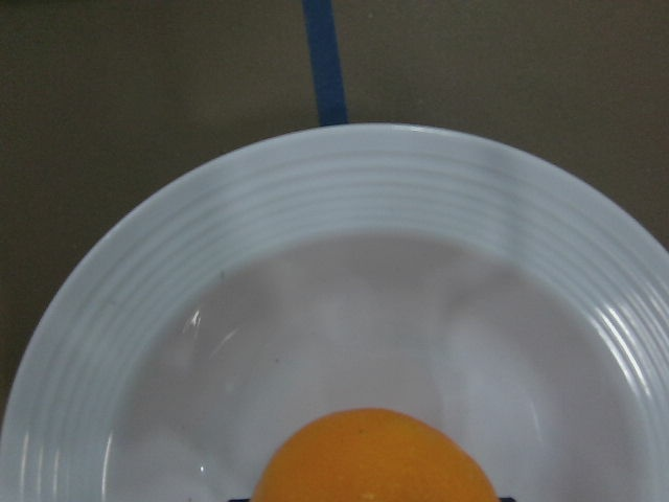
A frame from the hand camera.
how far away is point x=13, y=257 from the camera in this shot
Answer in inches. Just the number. 6.8
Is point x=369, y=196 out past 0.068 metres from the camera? Yes.
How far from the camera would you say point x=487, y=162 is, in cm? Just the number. 13.4
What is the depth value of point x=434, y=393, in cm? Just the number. 16.2
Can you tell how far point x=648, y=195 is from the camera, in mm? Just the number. 170
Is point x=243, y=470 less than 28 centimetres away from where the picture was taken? Yes.
